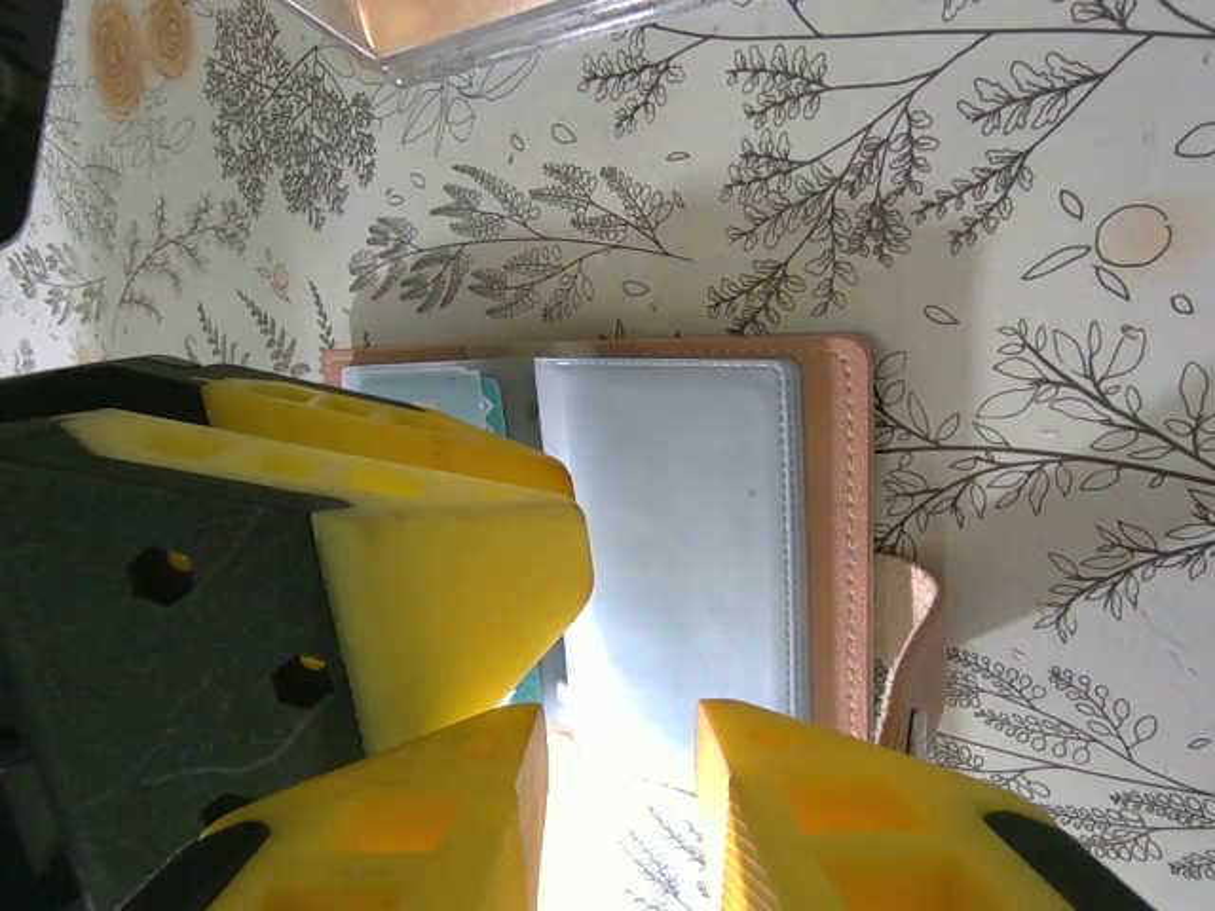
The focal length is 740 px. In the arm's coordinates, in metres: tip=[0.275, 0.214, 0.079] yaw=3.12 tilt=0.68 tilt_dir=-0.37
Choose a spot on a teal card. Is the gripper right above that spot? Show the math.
Teal card: pixel (490, 399)
Going straight down, the gripper lands at: (806, 587)
Error right in the picture ≈ -0.076 m
Error up in the picture ≈ 0.030 m
Picture right, in the arm's axes = (cos(yaw), sin(yaw)) = (cos(3.12), sin(3.12)) = (-1.000, 0.022)
Picture up, in the arm's axes = (-sin(yaw), cos(yaw)) = (-0.022, -1.000)
Move = error right · picture right + error up · picture up = -0.076 · (-1.000, 0.022) + 0.030 · (-0.022, -1.000) = (0.075, -0.032) m
Target = tip + move = (0.275, 0.214) + (0.075, -0.032) = (0.350, 0.182) m
Distance to move = √(0.075² + (-0.032)²) = 0.082 m
Lined up (within 0.02 m)? 0.082 ≥ 0.02, so no
